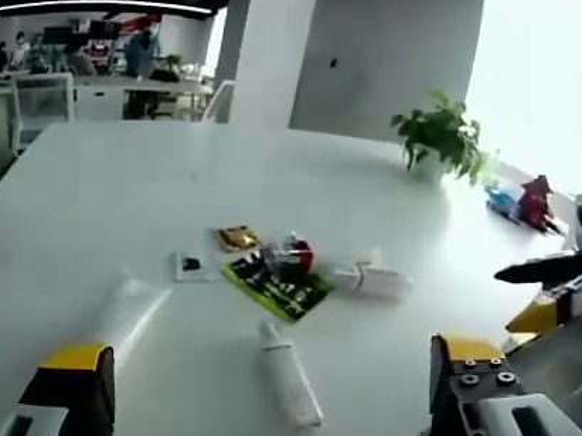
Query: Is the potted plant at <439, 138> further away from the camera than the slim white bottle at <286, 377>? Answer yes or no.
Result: Yes
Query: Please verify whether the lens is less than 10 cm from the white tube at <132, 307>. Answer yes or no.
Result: No
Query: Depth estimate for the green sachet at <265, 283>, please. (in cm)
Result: About 37.5 cm
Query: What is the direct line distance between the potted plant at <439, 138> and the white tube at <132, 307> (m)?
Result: About 1.076 m
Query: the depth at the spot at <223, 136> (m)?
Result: About 1.006 m
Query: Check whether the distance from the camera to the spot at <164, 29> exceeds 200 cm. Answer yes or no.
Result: Yes
